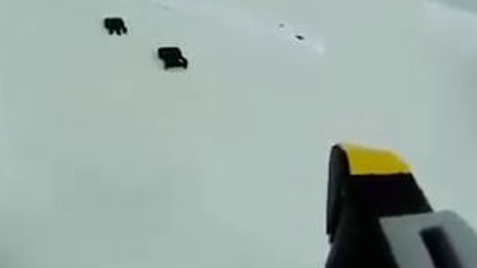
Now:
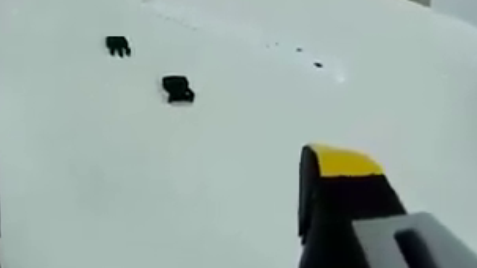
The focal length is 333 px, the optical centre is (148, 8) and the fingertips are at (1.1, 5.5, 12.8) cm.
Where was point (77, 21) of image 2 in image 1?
[66, 12]
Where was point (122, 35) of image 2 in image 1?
[118, 17]
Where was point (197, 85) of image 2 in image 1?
[189, 54]
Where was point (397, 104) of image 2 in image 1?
[382, 75]
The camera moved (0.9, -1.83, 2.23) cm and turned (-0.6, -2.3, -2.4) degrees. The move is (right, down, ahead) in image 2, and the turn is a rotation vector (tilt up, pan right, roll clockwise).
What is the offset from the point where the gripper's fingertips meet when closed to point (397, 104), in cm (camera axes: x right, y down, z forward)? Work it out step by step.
In image 1: (382, 75)
Lens distortion: too large to triangulate
Depth ≈ 24.4 cm
Right of the camera ≈ 24.0 cm
Down from the camera ≈ 9.3 cm
From the fingertips = (right, down, depth) - fingertips = (24.0, 9.3, 24.4) - (1.1, 5.5, 12.8) = (22.9, 3.8, 11.6) cm
Between the fingers? no
